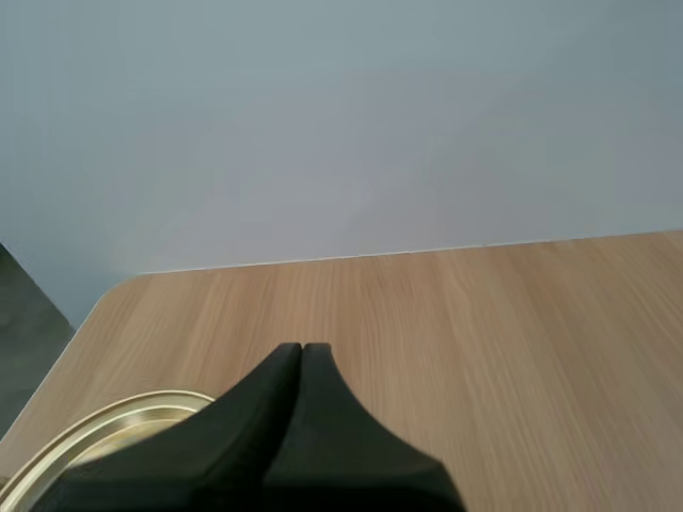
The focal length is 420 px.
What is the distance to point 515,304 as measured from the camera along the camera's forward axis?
0.426m

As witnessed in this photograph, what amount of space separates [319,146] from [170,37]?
161 mm

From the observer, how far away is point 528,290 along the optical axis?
439 millimetres

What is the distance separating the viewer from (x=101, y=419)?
0.937 feet

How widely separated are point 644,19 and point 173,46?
0.405 m

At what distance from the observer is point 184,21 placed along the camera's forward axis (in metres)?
0.348

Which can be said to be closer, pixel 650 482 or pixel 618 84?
pixel 650 482

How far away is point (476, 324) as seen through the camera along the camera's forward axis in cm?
41.1

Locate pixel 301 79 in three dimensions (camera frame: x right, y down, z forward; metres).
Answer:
(-0.044, -0.161, 0.379)

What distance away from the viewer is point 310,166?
43.6cm

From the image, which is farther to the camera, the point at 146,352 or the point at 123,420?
the point at 146,352

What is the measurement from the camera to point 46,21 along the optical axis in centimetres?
34.7

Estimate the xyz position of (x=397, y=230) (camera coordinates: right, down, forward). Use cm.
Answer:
(5.7, -2.8, 49.0)

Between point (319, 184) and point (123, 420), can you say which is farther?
point (319, 184)

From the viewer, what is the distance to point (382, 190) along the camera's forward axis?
0.455 m

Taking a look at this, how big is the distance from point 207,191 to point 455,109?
27.3 centimetres

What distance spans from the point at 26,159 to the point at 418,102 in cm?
40.9

